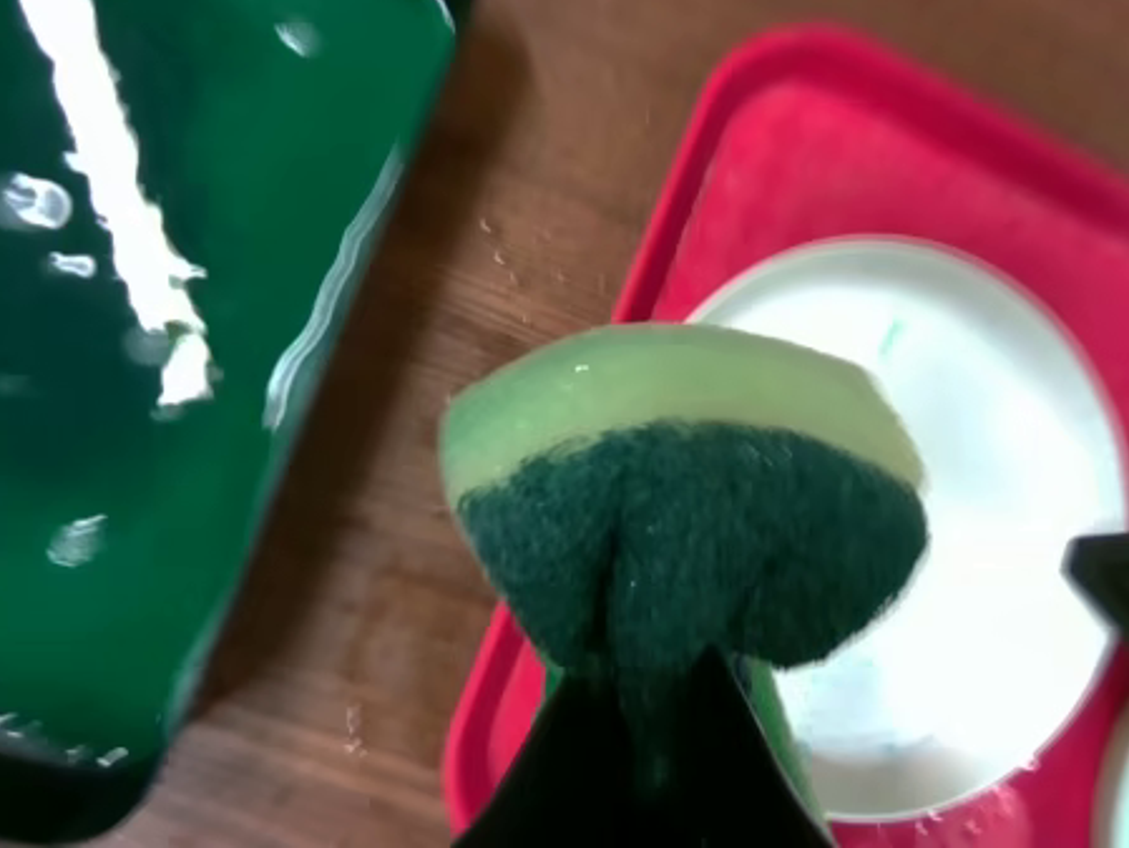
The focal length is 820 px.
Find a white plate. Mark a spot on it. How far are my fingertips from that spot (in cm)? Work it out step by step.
Where the fingertips would meet: pixel (643, 686), depth ~ 9.5 cm
White plate: pixel (929, 710), depth ~ 28.1 cm
Forward = object depth - fingertip depth = 28.1 - 9.5 = 18.6 cm
Right of the fingertips ~ 9.7 cm
Down from the fingertips ~ 7.5 cm
Distance = sqrt(forward**2 + right**2 + down**2) = sqrt(18.6**2 + 9.7**2 + 7.5**2) = 22.3 cm
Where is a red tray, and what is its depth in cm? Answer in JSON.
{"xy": [843, 144], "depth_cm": 29.1}
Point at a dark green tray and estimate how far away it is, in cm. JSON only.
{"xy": [134, 101], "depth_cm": 23.9}
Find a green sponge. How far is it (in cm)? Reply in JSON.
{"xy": [682, 466], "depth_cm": 7.7}
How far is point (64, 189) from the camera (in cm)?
23.3
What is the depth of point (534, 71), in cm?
27.1
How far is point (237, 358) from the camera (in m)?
0.240
